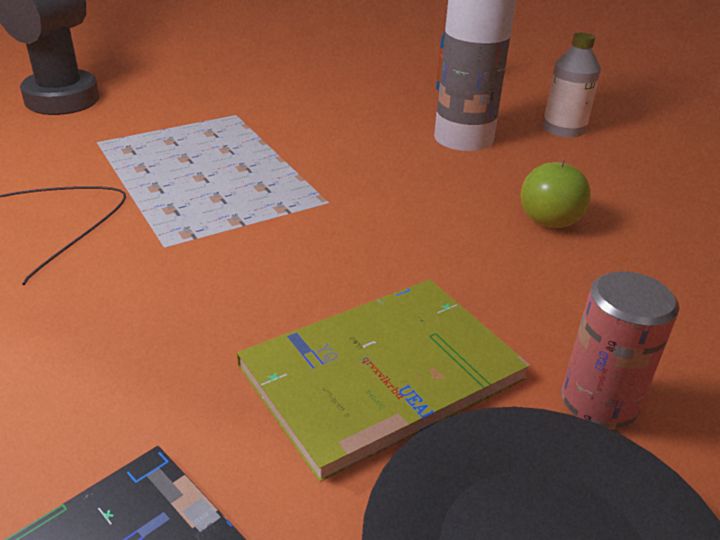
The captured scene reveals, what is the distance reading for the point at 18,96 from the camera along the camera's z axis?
110.3cm

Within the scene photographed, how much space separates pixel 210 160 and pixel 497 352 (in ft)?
1.667

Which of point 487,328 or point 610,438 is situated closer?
point 610,438

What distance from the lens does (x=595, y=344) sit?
0.546 m

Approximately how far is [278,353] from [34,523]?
9.06 inches

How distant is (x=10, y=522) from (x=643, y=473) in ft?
1.538

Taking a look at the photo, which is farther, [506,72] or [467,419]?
[506,72]

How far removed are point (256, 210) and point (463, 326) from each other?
0.319 meters

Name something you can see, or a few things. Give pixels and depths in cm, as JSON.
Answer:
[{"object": "book", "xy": [377, 374], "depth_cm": 60.6}, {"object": "can", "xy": [618, 347], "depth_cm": 53.3}]

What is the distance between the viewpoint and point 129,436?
0.564m

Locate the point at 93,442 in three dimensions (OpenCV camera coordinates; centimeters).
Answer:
(-21.3, 13.8, 55.8)

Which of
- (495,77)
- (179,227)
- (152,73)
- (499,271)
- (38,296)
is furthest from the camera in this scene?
(152,73)

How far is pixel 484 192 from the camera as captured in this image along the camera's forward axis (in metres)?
0.907

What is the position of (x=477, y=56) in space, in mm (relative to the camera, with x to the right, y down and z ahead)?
(155, -282, 921)

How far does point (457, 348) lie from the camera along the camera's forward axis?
25.07 inches

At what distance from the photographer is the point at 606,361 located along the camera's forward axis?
1.789 ft

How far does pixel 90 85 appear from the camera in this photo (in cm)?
106.6

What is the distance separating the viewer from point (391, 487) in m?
0.515
